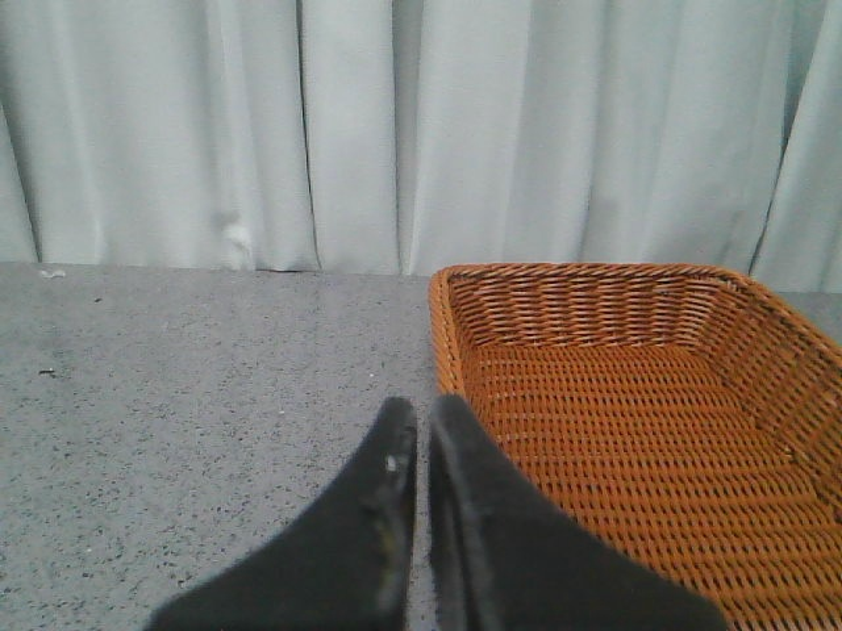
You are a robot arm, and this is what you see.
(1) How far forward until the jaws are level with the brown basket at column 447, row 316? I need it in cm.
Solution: 28.2 cm
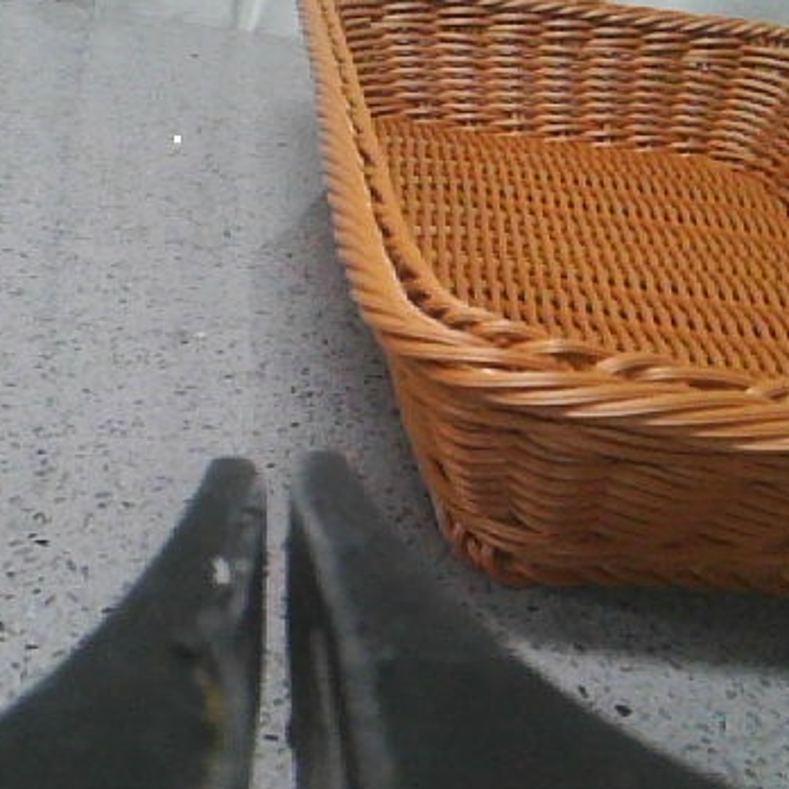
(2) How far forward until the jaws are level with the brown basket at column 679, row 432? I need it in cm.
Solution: 6.4 cm
